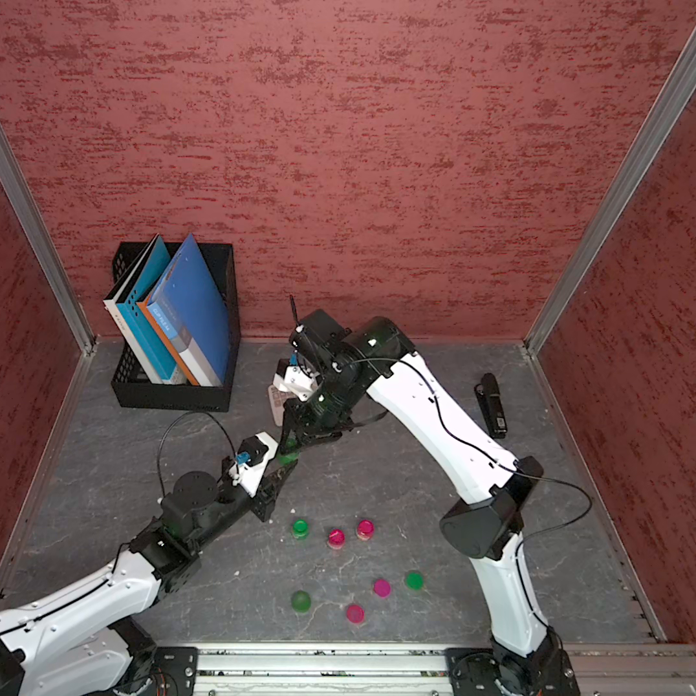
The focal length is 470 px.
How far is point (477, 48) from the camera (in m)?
0.76
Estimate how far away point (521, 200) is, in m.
0.96
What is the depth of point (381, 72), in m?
0.78
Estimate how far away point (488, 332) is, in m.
1.25
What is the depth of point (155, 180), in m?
0.93
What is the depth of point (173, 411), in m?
1.09
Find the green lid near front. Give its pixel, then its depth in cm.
(301, 601), 82.6 cm
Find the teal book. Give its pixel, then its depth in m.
(131, 312), 0.888 m
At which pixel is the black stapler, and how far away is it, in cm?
(488, 391), 110.1 cm
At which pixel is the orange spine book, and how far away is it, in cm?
(191, 379), 102.0 cm
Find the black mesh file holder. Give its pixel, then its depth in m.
(133, 387), 1.097 m
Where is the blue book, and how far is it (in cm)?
(187, 301), 92.4 cm
